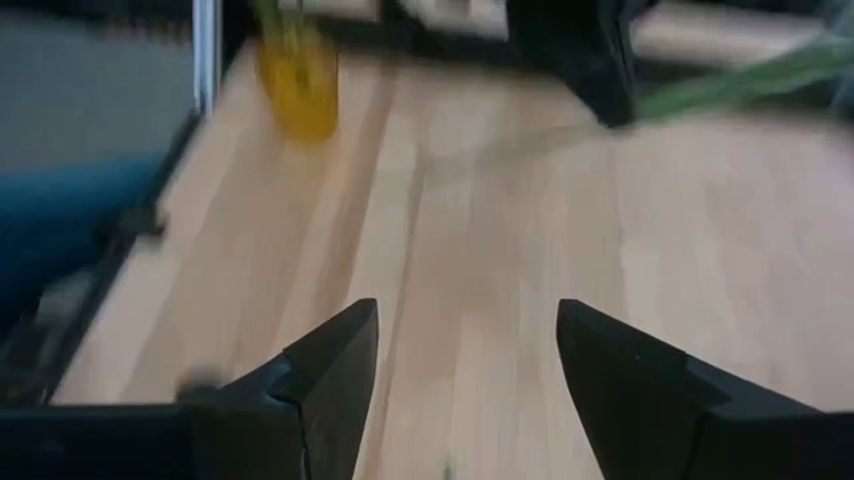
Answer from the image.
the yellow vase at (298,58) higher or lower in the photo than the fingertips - higher
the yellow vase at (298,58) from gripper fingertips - 34cm
